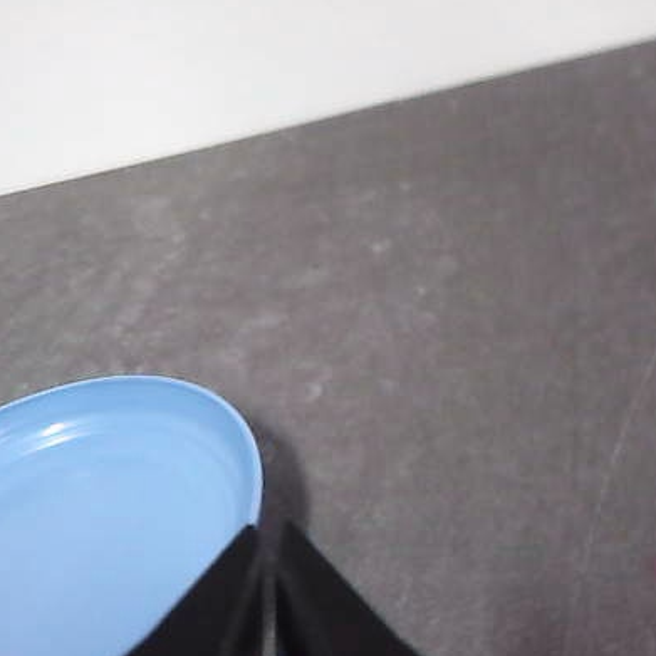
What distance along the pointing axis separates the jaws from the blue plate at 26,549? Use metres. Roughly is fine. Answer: 0.16 metres in the pointing direction.
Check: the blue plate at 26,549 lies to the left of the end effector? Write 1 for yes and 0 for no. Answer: 1
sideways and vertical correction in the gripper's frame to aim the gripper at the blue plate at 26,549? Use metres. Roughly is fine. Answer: It's 0.10 metres left and 0.11 metres down.
